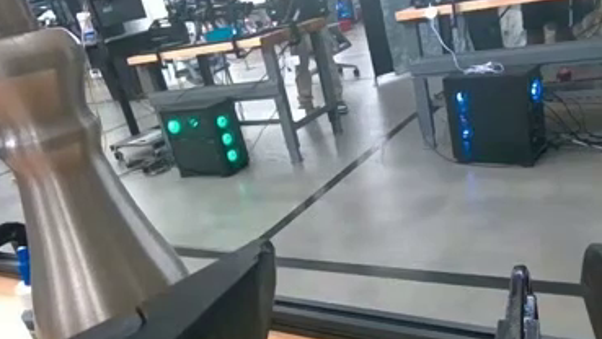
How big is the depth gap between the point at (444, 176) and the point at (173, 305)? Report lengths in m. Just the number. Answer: 2.22
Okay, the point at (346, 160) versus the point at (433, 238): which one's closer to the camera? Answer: point at (433, 238)
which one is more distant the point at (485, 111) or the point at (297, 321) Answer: point at (485, 111)
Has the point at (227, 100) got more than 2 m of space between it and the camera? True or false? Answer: True.
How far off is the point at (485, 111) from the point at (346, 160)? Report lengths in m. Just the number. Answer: 0.80
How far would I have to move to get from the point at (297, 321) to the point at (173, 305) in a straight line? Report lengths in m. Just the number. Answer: 0.37
